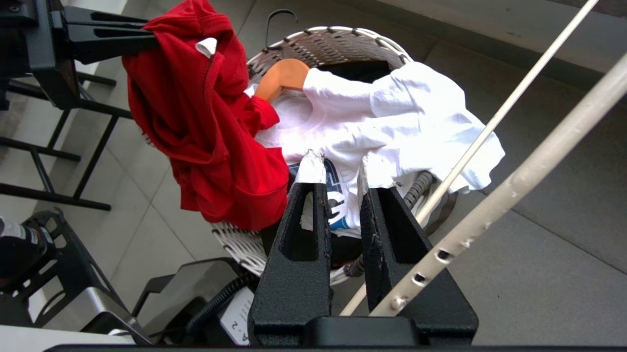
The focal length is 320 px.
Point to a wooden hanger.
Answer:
(281, 75)

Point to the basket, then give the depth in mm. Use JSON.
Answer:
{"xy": [343, 39], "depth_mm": 416}

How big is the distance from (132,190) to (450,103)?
3.976 ft

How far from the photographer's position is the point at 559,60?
0.509 m

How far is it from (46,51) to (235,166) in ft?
0.591

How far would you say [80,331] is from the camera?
0.489 metres

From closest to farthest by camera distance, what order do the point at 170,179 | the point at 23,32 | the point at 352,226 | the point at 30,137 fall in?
the point at 23,32
the point at 352,226
the point at 170,179
the point at 30,137

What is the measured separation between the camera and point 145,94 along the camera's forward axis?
0.298 meters

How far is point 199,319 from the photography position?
1.880 feet

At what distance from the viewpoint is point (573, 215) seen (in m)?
0.528

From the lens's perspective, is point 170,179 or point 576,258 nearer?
point 576,258

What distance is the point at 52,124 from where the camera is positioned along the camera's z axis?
50.83 inches

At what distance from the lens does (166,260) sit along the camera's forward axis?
3.424 feet

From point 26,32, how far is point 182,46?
10.3 centimetres

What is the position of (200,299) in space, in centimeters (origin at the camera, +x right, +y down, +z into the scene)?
(-21.4, 22.7, 59.0)

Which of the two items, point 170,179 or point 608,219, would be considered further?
point 170,179

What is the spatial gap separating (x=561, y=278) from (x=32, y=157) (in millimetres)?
1668

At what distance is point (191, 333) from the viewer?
1.937 ft

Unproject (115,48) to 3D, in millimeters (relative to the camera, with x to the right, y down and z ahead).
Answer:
(-165, -107, 260)
